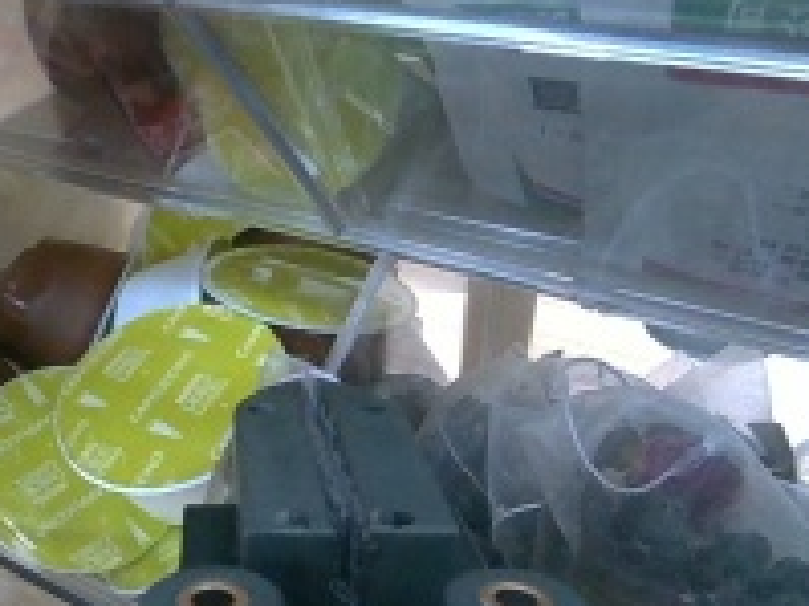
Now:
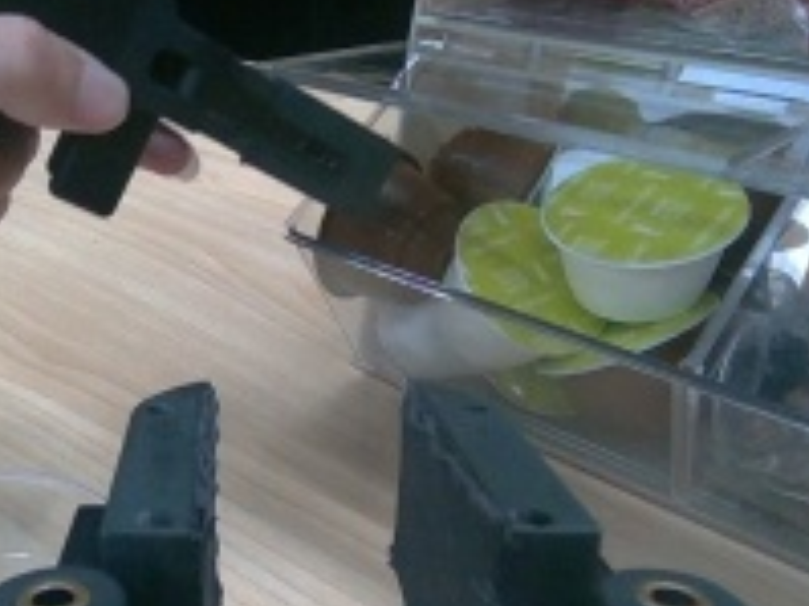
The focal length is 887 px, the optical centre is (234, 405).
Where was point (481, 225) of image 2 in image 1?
[8, 411]
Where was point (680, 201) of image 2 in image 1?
[214, 377]
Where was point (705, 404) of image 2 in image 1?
out of view
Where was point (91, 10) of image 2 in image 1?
out of view
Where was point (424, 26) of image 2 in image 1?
out of view
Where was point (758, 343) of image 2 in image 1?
hidden
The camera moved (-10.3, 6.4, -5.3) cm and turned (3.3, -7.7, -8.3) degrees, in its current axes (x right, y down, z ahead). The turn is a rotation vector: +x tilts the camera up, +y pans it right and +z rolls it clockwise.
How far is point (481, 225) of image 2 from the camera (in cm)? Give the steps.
Match in image 1: (8, 411)
Lens distortion: small
With the camera's turn undone = (8, 411) rotated by (-3.3, 7.7, 8.3) degrees = (129, 438)
Parallax in x = 129 - 481 = -352 px
Pixels from centre = 129 - 234 = -105 px
Depth = (focal length * move right - pixels from centre * move ahead) / parallax = (887 * (-10.3) - (-105) * (-5.3)) / (-352) = (-9136.1 - 556.5) / (-352) = -9692.6 / (-352) = 27.5 cm
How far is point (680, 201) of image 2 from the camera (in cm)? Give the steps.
Match in image 1: (214, 377)
Lens distortion: small
With the camera's turn undone = (214, 377) rotated by (-3.3, 7.7, 8.3) degrees = (334, 434)
Parallax in x = 334 - 680 = -346 px
Pixels from centre = 334 - 234 = 100 px
Depth = (focal length * move right - pixels from centre * move ahead) / parallax = (887 * (-10.3) - 100 * (-5.3)) / (-346) = (-9136.1 - (-530)) / (-346) = -8606.1 / (-346) = 24.9 cm
